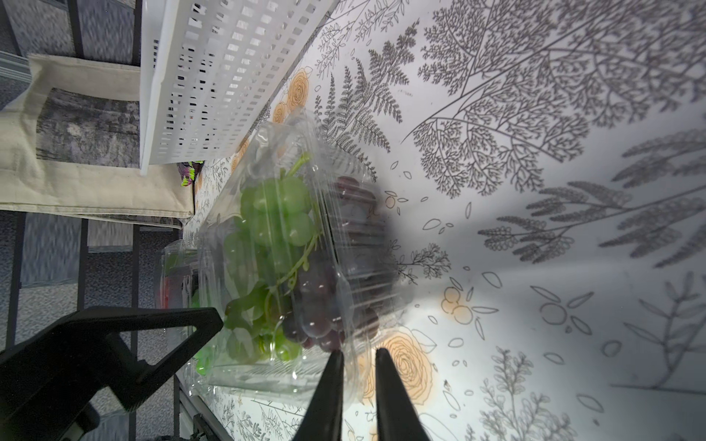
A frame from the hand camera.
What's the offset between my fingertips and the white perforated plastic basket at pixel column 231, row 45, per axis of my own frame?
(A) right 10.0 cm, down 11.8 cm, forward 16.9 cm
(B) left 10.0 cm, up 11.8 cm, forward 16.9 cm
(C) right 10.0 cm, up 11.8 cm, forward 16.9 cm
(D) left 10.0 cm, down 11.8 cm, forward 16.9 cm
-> (B) left 10.0 cm, up 11.8 cm, forward 16.9 cm
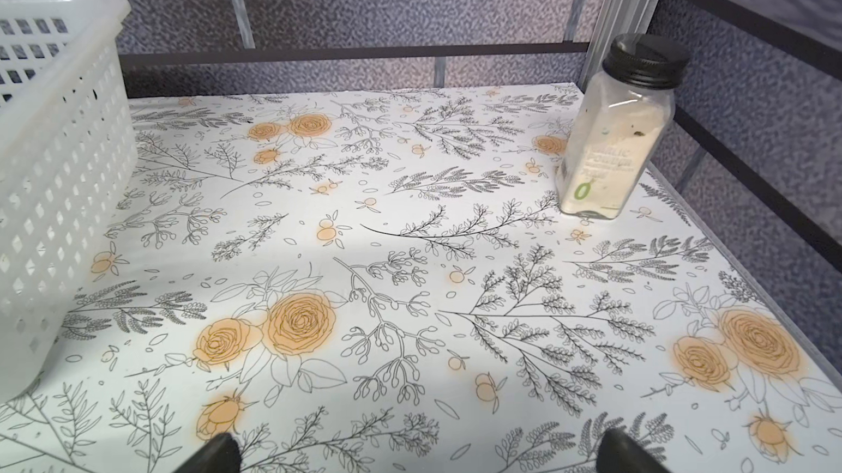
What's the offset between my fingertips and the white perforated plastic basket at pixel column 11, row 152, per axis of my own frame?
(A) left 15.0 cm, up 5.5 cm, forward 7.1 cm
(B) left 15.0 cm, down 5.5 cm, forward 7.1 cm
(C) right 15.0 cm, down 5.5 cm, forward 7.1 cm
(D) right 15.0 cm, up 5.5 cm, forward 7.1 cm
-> (A) left 15.0 cm, up 5.5 cm, forward 7.1 cm
